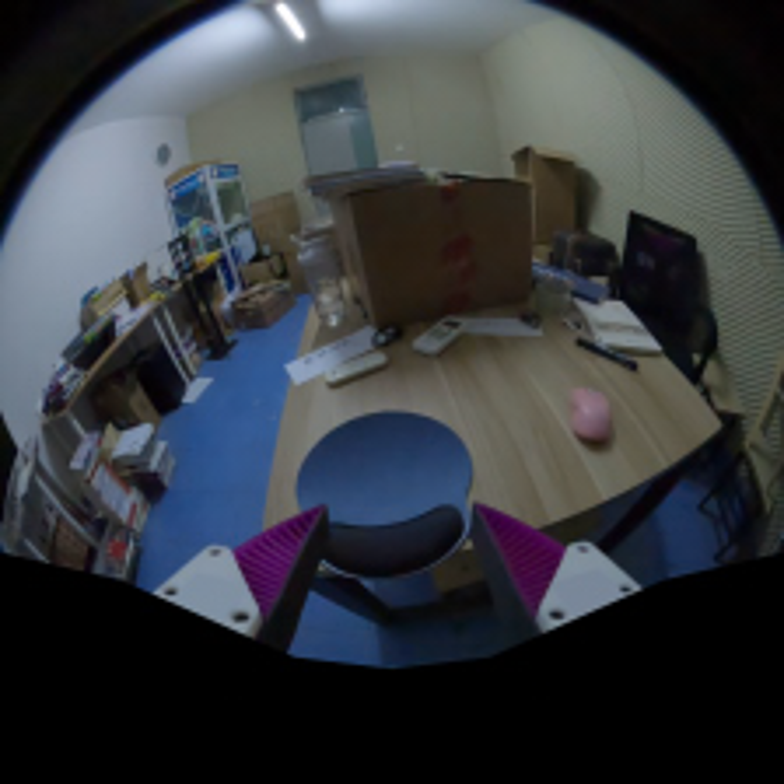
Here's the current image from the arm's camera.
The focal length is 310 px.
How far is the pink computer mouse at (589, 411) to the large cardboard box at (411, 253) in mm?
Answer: About 447 mm.
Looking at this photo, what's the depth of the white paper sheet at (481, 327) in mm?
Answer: About 640 mm.
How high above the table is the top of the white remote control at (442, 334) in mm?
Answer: About 20 mm.
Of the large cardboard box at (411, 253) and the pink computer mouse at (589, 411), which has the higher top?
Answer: The large cardboard box.
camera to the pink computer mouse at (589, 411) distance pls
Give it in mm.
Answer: About 363 mm.
